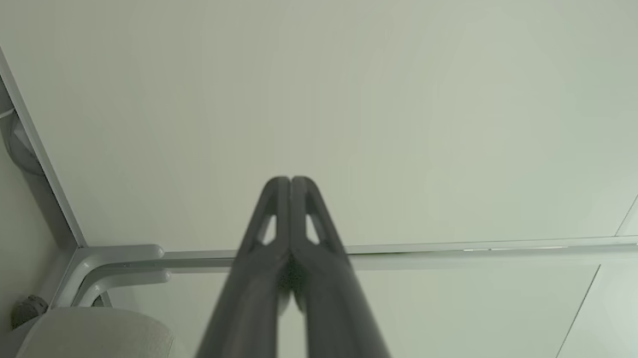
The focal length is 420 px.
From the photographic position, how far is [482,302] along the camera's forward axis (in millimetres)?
1034

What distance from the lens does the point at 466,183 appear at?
2.730ft

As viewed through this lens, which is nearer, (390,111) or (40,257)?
(390,111)

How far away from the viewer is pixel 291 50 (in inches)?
25.94

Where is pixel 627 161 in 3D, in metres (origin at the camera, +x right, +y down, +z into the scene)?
(0.599, -0.034, 0.823)

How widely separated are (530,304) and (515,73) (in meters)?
0.621

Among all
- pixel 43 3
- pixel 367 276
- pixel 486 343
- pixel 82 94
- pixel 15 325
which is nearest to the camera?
pixel 43 3

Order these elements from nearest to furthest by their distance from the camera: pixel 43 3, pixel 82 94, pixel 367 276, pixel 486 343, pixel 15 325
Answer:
pixel 43 3, pixel 82 94, pixel 15 325, pixel 367 276, pixel 486 343

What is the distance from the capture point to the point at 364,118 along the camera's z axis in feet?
2.417

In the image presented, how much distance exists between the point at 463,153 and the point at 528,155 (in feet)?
0.413

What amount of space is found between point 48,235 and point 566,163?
1.063 meters

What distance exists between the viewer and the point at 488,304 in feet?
3.420

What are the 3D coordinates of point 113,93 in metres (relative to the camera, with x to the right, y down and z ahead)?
(-0.345, -0.144, 0.680)

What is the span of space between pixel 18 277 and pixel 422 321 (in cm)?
89.8

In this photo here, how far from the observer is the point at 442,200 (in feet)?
2.796

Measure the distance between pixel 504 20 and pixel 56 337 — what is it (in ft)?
2.892

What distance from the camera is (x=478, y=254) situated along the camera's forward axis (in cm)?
93.9

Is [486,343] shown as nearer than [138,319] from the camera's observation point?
No

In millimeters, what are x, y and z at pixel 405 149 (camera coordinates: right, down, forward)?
(160, -55, 780)

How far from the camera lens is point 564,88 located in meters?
0.726

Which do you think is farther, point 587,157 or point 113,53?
point 587,157

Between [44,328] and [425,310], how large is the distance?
2.652ft

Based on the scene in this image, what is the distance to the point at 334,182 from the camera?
2.658 feet
